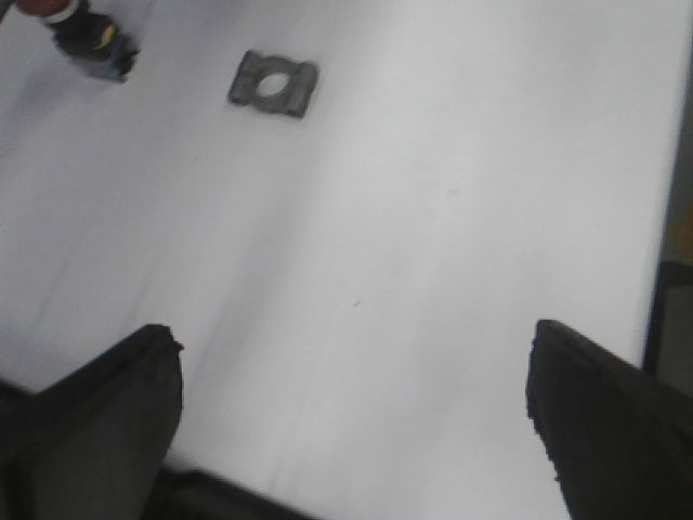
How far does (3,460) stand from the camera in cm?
6.0

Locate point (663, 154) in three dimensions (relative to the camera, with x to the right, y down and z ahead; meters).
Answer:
(0.175, -0.045, 0.298)

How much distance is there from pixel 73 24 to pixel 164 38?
0.066 meters

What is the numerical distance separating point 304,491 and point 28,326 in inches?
7.83

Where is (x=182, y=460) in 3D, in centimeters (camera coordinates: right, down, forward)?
(-8.9, 12.2, 28.9)

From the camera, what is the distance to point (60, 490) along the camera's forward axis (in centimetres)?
6.8

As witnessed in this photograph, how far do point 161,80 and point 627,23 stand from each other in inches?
12.07

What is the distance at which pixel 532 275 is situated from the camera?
11.35 inches

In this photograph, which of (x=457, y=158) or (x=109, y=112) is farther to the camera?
(x=109, y=112)

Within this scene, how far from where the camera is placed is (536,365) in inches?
4.11

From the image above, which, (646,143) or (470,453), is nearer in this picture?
(470,453)

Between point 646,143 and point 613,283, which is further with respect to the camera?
point 646,143

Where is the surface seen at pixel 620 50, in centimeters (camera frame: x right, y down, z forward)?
(16.5, -11.2, 32.3)

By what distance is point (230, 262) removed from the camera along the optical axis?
0.322m

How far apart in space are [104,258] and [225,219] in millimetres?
81

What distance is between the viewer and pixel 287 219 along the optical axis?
1.065 ft

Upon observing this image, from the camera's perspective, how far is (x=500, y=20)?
345 mm

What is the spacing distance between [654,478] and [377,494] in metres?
0.221

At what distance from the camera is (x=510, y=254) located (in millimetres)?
294

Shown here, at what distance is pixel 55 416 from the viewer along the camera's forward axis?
0.070 metres

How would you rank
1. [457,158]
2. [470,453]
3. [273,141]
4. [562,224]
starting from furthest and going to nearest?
[273,141] → [457,158] → [562,224] → [470,453]

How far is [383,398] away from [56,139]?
28.5cm

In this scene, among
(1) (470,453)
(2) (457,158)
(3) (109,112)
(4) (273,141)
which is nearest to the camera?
(1) (470,453)
